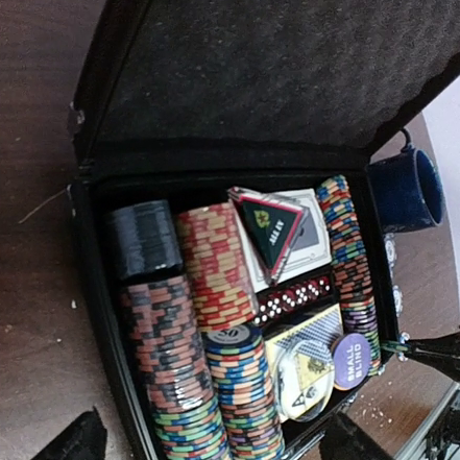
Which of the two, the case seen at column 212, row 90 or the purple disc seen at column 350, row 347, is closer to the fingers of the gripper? the case
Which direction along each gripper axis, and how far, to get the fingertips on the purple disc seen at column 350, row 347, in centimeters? 11.2cm to the right, then 9.4cm down, then 14.6cm forward
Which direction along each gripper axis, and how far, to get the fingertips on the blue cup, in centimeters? 19.1cm to the right, then 1.8cm up, then 24.8cm forward
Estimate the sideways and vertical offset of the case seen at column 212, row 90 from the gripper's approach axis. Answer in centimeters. 0.2cm to the left, then 9.3cm up
